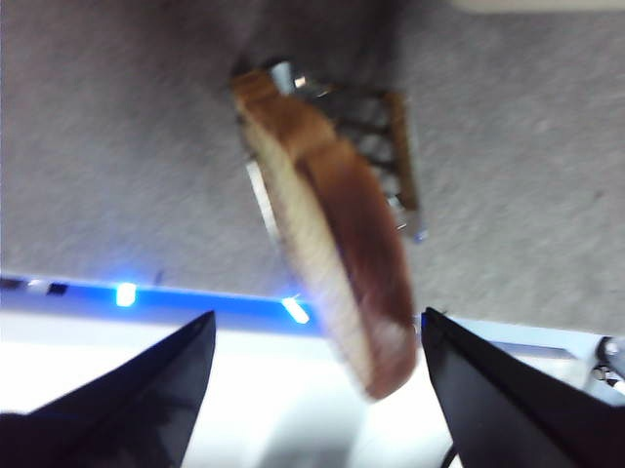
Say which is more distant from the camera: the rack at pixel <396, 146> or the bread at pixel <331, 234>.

The rack

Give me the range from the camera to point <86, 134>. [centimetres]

20.6 cm

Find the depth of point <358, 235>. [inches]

5.5 in

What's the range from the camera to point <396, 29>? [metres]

0.245 m

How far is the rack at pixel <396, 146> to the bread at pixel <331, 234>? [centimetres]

15.1 cm

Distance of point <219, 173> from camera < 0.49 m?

Yes

